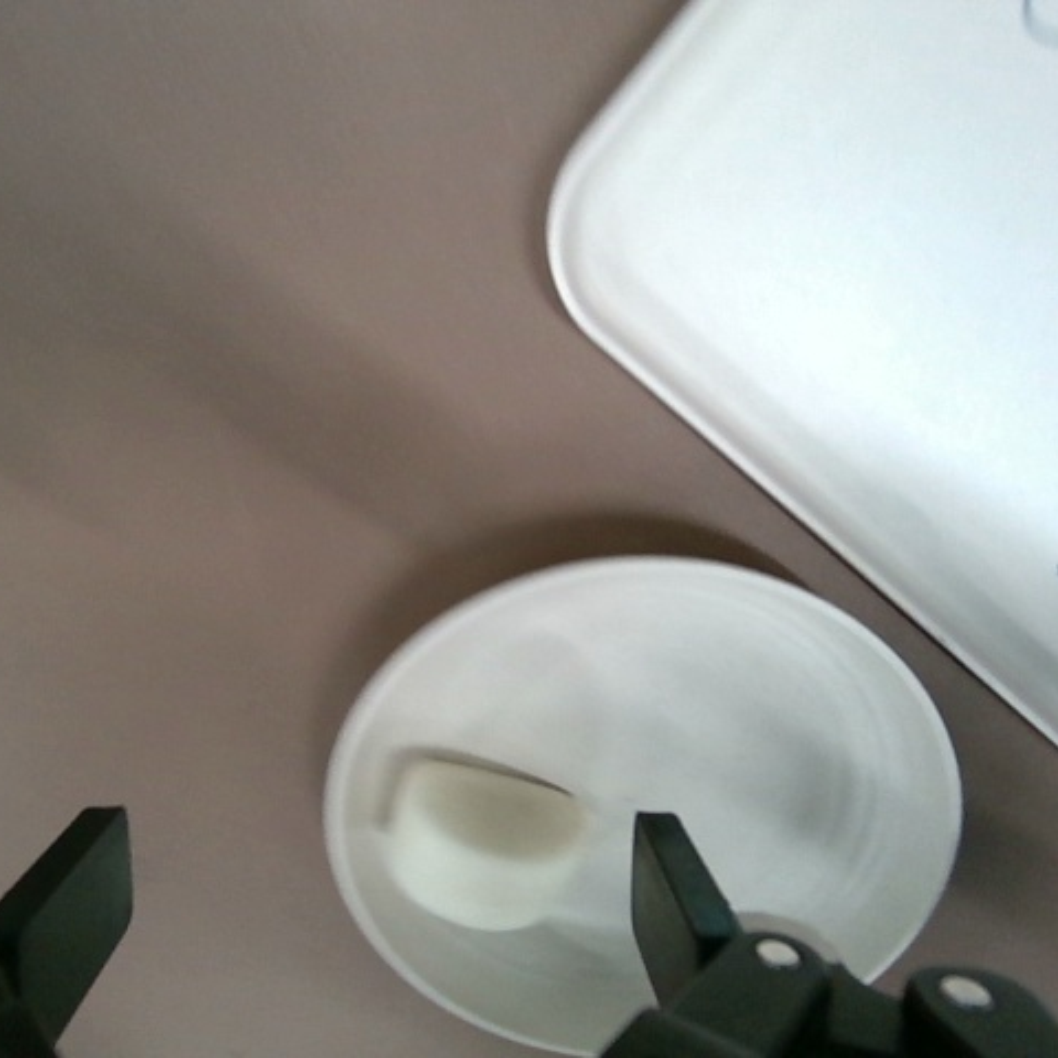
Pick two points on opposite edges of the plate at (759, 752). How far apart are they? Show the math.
True size ≈ 19.8 cm
Opposite edges: (336, 876), (938, 713)
Size in the image = √((938 − 336)² + (876 − 713)²) = 624 px
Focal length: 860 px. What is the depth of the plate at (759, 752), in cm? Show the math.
Depth = focal length × true size ÷ size in the image = 860 × 19.8 ÷ 624 = 27.3 cm
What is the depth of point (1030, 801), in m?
0.285
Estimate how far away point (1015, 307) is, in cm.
22.7
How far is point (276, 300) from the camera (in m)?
0.245
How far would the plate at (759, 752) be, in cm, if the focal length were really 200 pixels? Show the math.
Depth = focal length × true size ÷ size in the image = 200 × 19.8 ÷ 624 = 6.3 cm
